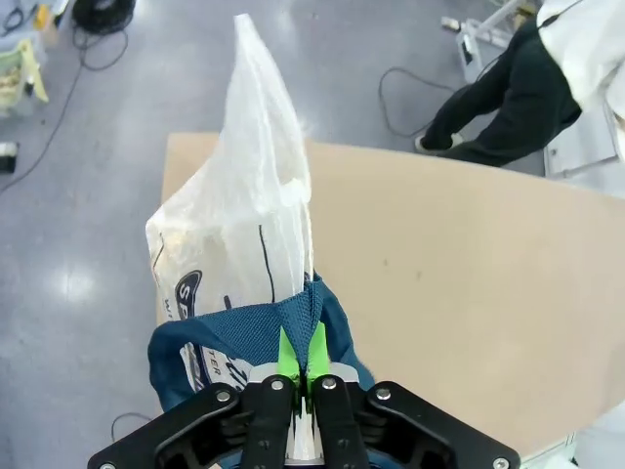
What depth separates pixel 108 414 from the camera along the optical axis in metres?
1.24

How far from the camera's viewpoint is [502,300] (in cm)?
54.7

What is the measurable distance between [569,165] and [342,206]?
1814 mm

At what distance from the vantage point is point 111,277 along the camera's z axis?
1.30 meters

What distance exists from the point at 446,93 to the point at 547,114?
101.9 centimetres

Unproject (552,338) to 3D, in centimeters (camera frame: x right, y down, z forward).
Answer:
(49.1, 19.2, 56.6)

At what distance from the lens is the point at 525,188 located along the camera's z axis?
1.894ft

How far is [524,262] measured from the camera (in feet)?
1.85

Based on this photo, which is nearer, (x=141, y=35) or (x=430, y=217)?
(x=430, y=217)

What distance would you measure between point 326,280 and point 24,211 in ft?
4.98

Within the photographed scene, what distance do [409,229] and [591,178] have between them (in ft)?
5.41

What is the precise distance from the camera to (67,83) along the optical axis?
4.373 ft

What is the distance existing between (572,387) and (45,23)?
243.8 centimetres

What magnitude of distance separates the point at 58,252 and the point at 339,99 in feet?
4.73

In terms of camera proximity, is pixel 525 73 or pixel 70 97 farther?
pixel 70 97

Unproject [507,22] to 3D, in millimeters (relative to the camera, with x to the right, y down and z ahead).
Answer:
(1332, -1444, 1743)

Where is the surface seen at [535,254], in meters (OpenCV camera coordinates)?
(0.435, 0.024, 0.572)

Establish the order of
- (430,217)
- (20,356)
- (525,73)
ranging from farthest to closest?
1. (20,356)
2. (525,73)
3. (430,217)

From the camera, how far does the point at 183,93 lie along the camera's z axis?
4.690 ft

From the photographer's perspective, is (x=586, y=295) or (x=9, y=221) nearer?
(x=586, y=295)

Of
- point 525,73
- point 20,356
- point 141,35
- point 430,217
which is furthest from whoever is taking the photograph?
point 141,35

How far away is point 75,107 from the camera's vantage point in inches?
52.41

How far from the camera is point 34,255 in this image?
124.4 cm
